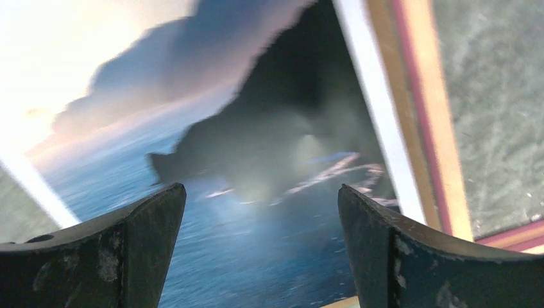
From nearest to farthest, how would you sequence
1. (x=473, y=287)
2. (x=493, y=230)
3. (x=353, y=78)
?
1. (x=473, y=287)
2. (x=353, y=78)
3. (x=493, y=230)

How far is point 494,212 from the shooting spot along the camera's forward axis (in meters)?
0.25

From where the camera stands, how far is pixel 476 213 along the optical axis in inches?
9.84

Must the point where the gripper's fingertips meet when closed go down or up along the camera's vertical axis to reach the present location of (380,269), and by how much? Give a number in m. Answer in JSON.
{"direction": "down", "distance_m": 0.021}

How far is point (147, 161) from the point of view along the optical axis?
22.2 centimetres

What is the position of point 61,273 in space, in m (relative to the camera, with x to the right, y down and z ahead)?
(-0.048, 0.027, 0.062)

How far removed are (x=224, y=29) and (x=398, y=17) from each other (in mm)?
117

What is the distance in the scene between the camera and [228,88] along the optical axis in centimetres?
19.9

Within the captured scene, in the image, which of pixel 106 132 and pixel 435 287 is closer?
pixel 435 287

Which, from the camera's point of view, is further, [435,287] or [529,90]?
[529,90]

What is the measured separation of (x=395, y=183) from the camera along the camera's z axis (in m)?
0.23

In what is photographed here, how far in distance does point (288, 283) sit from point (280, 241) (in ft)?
0.18

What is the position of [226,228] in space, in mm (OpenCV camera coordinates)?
(-41, 66, 250)

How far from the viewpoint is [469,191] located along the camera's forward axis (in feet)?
0.79

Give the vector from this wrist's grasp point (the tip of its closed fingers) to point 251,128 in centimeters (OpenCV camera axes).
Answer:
(-0.9, -3.9, 6.2)

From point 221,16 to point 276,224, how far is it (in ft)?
0.56

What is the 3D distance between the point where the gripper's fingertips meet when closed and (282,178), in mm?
82

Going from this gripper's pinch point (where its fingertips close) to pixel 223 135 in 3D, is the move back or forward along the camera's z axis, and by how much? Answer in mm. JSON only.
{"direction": "forward", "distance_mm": 64}

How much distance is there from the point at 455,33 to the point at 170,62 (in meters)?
0.20

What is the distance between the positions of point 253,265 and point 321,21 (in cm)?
21.8

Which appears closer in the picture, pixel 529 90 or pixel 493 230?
pixel 529 90

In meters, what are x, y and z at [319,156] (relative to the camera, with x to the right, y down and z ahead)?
(0.039, 0.001, 0.222)

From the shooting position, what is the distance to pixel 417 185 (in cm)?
23.4

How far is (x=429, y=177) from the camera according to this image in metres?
0.23

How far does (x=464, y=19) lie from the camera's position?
186mm

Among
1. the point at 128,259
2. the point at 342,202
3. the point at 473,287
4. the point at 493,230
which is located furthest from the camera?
the point at 493,230

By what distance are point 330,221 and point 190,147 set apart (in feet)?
0.45
